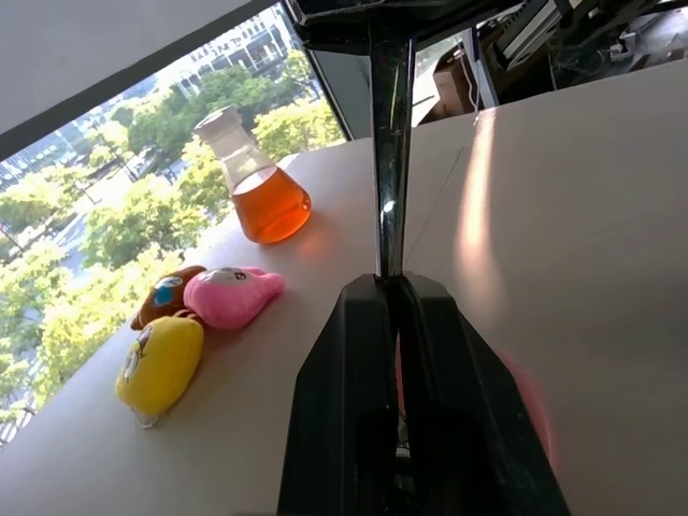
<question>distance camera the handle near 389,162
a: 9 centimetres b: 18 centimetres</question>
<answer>a</answer>
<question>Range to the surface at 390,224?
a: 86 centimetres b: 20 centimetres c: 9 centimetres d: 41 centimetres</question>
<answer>c</answer>
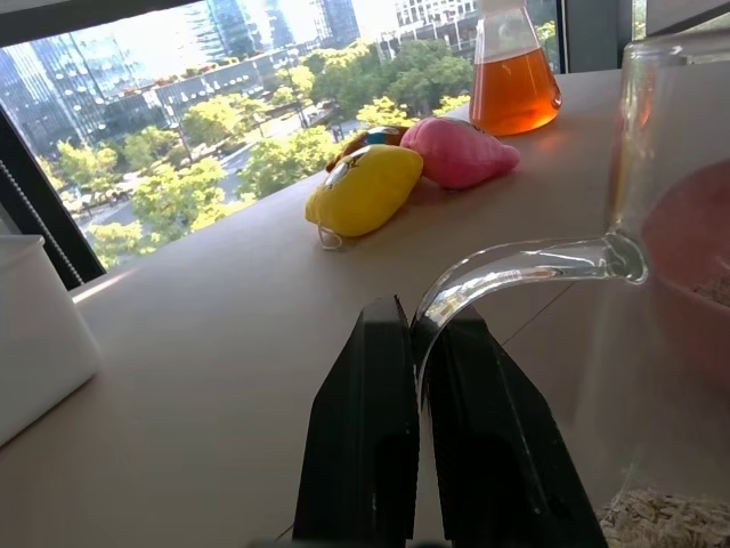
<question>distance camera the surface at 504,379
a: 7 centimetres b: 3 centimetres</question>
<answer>a</answer>
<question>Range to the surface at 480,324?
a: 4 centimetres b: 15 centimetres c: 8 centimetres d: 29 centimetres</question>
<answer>c</answer>
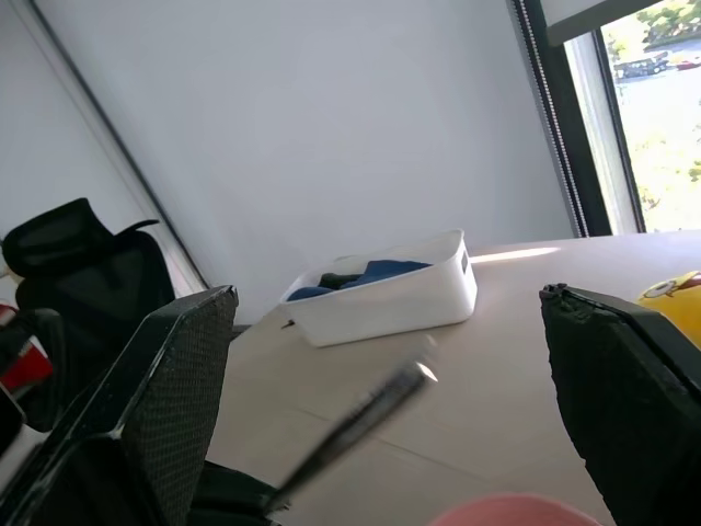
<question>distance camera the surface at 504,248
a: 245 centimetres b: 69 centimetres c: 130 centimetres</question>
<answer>b</answer>
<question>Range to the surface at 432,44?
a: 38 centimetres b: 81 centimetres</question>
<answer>b</answer>
